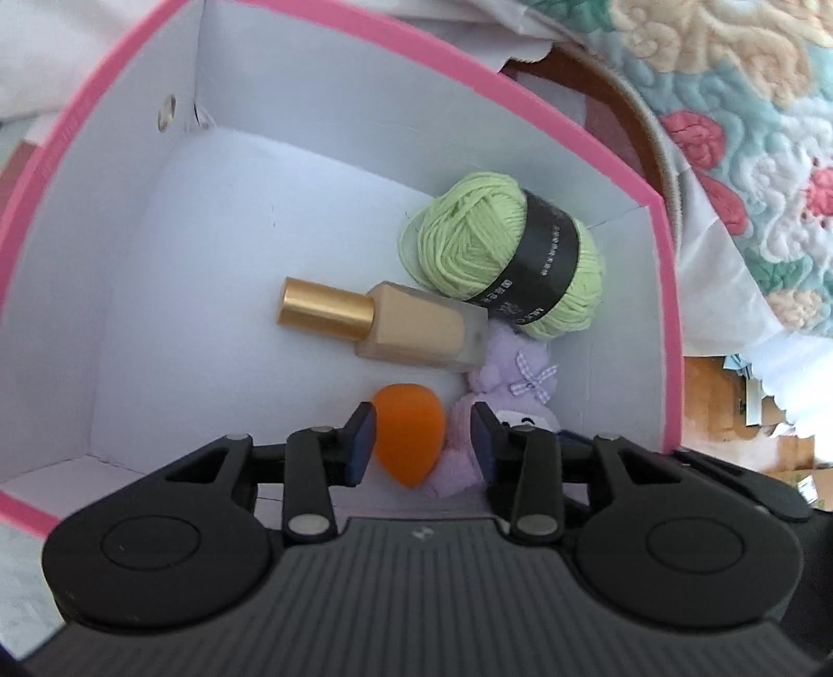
The purple plush toy lies, in relation to the gold cap located at (311, 306), on the right side of it in the image.
Left/right direction to push the gold cap located at (311, 306) to the green yarn ball: right.
For the purple plush toy versus the green yarn ball in the camera frame, the vertical direction is down.
The orange sponge egg is the target; the vertical direction the gold cap located at (311, 306) needs to travel in the image is down.
